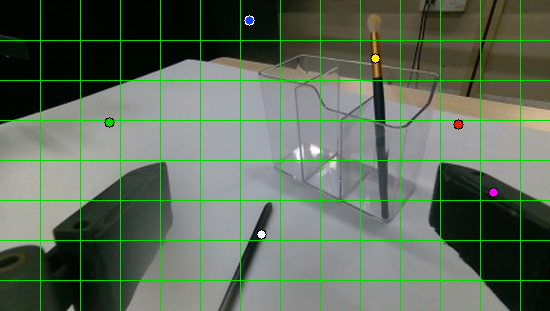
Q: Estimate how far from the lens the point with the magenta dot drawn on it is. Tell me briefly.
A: Roughly 6.9 centimeters.
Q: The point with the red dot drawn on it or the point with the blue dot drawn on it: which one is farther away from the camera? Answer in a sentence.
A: It would be the point with the blue dot drawn on it.
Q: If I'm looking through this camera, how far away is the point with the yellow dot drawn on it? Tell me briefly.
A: Depth: 21.4 centimeters.
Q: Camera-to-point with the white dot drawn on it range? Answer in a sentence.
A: The point with the white dot drawn on it sits about 22.1 centimeters away.
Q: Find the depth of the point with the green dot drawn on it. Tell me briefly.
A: 43.9 centimeters from the camera.
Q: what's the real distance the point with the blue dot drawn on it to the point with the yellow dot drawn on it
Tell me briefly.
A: My estimate is 121.3 centimeters.
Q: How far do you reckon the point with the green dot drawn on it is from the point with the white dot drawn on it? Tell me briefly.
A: They're about 34.9 centimeters apart.
